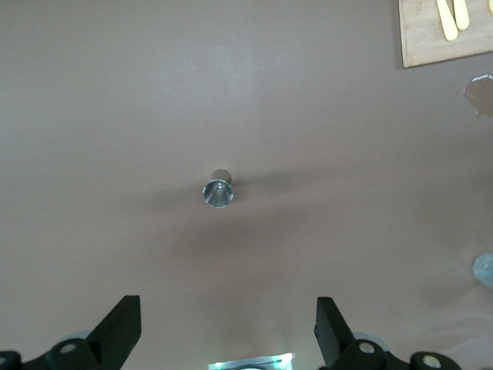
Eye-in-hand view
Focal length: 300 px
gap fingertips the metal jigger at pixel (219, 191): 34 cm
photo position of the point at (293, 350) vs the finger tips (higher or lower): lower
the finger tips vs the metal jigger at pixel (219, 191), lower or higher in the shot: lower
